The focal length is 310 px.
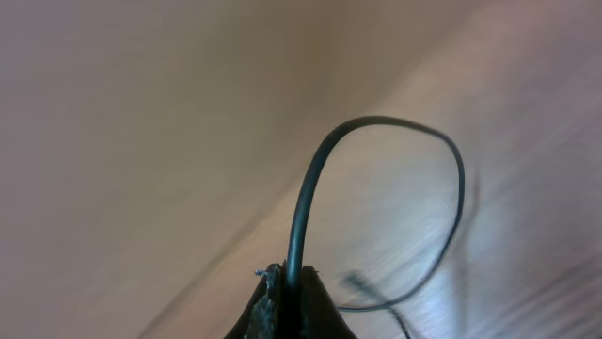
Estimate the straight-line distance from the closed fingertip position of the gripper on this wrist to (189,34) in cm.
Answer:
19.1

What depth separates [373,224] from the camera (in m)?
0.363

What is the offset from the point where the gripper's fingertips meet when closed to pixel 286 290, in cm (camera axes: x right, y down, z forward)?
(-0.3, -0.5, -2.0)

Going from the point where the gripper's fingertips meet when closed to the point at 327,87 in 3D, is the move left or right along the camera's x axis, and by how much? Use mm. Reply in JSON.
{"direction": "right", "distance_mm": 32}

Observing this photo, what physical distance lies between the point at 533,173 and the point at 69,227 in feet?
1.453

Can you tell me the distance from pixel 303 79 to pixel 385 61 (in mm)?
110

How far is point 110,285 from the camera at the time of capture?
376 millimetres

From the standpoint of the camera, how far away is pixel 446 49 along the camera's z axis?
365 millimetres

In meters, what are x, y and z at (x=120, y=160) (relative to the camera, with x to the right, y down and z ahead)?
(-0.150, -0.006, 0.257)

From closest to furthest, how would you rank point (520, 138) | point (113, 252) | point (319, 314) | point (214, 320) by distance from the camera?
point (319, 314) < point (520, 138) < point (113, 252) < point (214, 320)

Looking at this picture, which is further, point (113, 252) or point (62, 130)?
point (113, 252)

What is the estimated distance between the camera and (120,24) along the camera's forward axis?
0.187m

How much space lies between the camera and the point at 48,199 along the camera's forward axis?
0.809 feet

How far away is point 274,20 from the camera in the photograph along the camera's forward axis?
240 mm

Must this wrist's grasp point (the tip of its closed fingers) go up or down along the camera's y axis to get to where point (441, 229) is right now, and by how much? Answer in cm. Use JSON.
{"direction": "down", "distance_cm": 3.1}

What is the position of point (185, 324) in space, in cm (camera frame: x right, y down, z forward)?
(-17.8, 24.8, 48.0)

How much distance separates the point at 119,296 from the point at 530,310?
0.468 metres

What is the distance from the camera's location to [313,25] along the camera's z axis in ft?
0.863

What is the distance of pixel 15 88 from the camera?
182 millimetres

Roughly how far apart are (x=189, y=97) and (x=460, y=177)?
28.2 cm

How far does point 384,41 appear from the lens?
12.76 inches

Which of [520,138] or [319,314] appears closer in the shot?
[319,314]

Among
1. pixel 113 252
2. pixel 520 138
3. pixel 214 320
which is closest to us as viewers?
pixel 520 138

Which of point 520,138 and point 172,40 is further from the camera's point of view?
point 520,138

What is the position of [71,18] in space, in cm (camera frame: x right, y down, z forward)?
(-13.0, -8.5, 17.2)

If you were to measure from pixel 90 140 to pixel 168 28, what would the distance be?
10.5 centimetres
